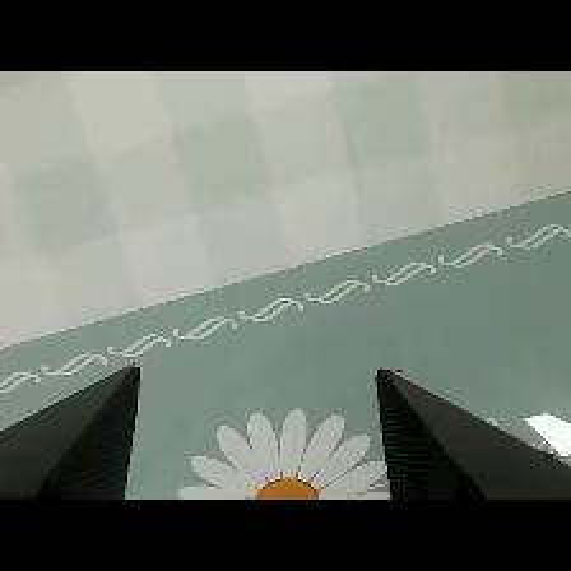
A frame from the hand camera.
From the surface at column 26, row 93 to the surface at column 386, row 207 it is 7.1 inches.
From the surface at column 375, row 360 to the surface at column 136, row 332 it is 5.0 inches.
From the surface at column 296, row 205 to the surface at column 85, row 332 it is 5.0 inches.
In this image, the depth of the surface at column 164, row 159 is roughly 11.7 inches.
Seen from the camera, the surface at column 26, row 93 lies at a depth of 11.3 inches.
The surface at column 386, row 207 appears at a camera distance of 12.0 inches.
